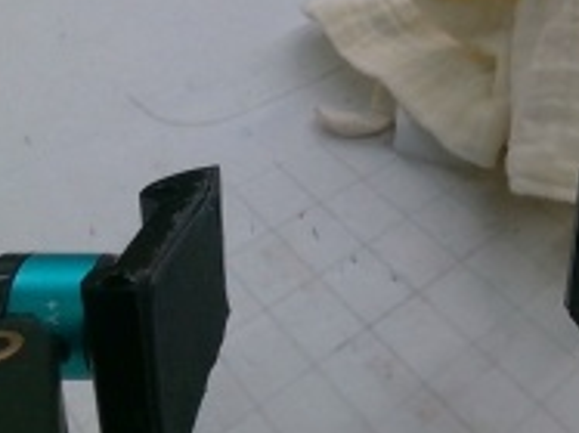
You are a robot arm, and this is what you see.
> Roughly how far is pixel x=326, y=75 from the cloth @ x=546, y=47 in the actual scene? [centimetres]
I'd say 10.7 centimetres.
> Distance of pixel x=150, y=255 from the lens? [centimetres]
I'd estimate 7.8 centimetres.
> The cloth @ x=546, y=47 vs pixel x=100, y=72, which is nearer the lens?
the cloth @ x=546, y=47
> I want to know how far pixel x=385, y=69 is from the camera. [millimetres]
253 millimetres.
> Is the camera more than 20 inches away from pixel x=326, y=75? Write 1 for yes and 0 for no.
0
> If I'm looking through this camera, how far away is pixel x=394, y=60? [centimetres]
Depth: 25.6 centimetres.
